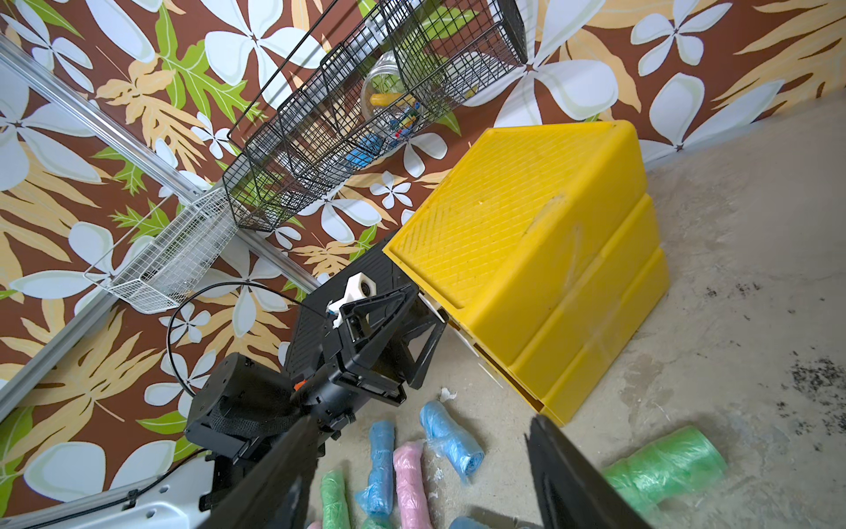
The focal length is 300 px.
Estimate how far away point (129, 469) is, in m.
0.590
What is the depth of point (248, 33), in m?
0.481
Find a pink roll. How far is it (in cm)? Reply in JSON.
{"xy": [412, 502], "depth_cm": 36.6}
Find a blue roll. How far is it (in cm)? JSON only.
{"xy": [450, 439], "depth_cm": 37.6}
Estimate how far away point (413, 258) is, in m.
0.319
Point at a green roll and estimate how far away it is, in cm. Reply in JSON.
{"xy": [680, 463], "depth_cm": 24.6}
